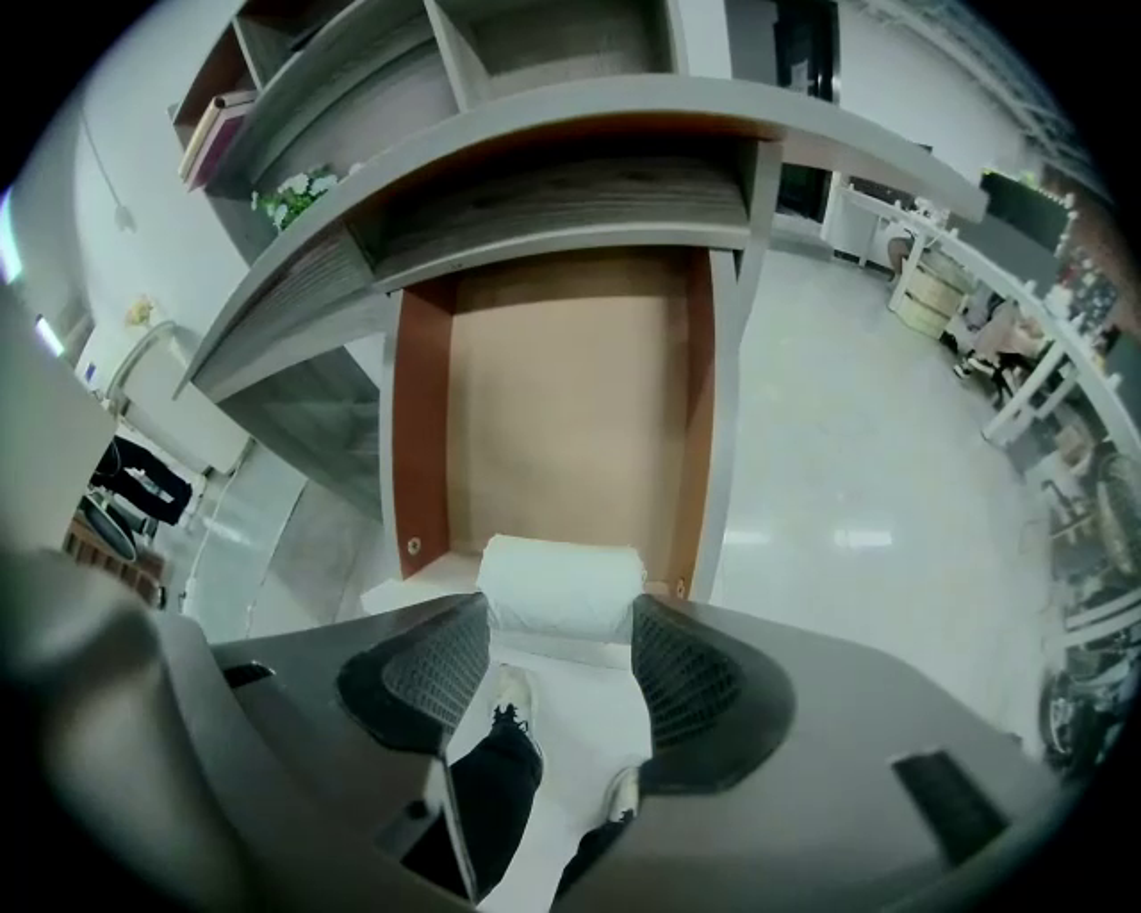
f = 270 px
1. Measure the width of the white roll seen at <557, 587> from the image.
approximately 3.0 cm
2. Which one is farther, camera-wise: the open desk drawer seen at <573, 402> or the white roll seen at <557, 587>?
the open desk drawer
